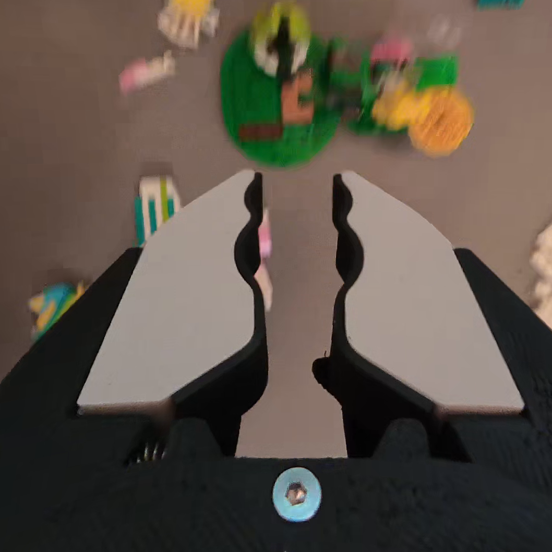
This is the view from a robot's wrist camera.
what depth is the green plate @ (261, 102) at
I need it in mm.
211
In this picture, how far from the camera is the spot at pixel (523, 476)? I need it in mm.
59
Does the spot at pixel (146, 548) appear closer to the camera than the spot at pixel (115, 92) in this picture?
yes
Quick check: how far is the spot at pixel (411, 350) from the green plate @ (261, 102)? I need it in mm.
176
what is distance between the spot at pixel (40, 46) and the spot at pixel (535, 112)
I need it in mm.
277
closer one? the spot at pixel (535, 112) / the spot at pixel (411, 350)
spot at pixel (411, 350)
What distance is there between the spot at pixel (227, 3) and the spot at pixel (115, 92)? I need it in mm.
78
